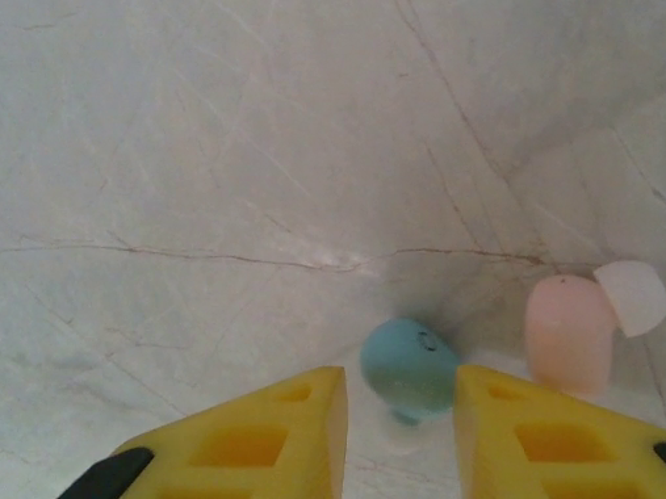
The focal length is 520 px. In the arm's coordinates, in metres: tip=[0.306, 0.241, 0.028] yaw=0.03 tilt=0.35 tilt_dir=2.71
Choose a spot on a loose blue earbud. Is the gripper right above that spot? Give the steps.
Loose blue earbud: at (409, 365)
Spot straight below the gripper: (405, 380)
Gap right in the image: about 0.001 m
Gap up in the image: about 0.002 m
Image right, in the arm's axes = (cos(yaw), sin(yaw)) = (cos(0.03), sin(0.03)) = (1.000, 0.030)
Image up, in the arm's axes = (-sin(yaw), cos(yaw)) = (-0.030, 1.000)
Move = gap right * image right + gap up * image up = 0.001 * (1.000, 0.030) + 0.002 * (-0.030, 1.000) = (0.001, 0.002) m
New position = tip + move = (0.306, 0.241) + (0.001, 0.002) = (0.307, 0.243) m
Length of the move = sqrt(0.001^2 + 0.002^2) = 0.002 m
Lined up (within 0.02 m)? 0.002 < 0.02, so yes
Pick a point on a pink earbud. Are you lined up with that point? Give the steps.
Pink earbud: at (570, 335)
Spot straight below the gripper: (405, 380)
Gap right in the image: about 0.028 m
Gap up in the image: about 0.014 m
Image right, in the arm's axes = (cos(yaw), sin(yaw)) = (cos(0.03), sin(0.03)) = (1.000, 0.030)
Image up, in the arm's axes = (-sin(yaw), cos(yaw)) = (-0.030, 1.000)
Move = gap right * image right + gap up * image up = 0.028 * (1.000, 0.030) + 0.014 * (-0.030, 1.000) = (0.028, 0.015) m
New position = tip + move = (0.306, 0.241) + (0.028, 0.015) = (0.334, 0.256) m
Length of the move = sqrt(0.028^2 + 0.015^2) = 0.032 m
Lined up (within 0.02 m)? 0.032 >= 0.02, so no
